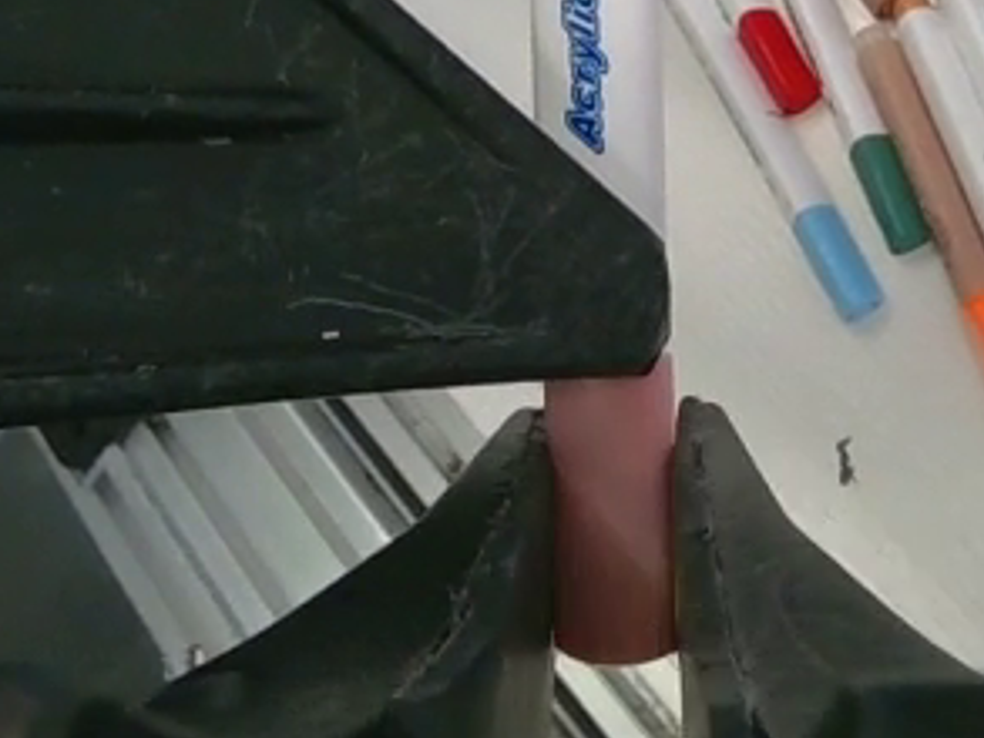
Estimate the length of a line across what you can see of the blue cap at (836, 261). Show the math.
Actual size ≈ 3.2 cm
Edge pixels: (808, 209), (866, 315)
Apparent size = sqrt((866 - 808)^2 + (315 - 209)^2) = 121 px
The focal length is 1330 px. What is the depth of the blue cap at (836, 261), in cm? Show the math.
Depth = focal length * actual size / apparent size = 1330 * 3.2 / 121 = 35.2 cm
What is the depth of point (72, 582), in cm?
44.8
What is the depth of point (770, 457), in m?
0.35
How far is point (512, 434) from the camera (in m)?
0.13
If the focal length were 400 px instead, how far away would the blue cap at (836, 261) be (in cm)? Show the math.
Depth = focal length * actual size / apparent size = 400 * 3.2 / 121 = 10.6 cm
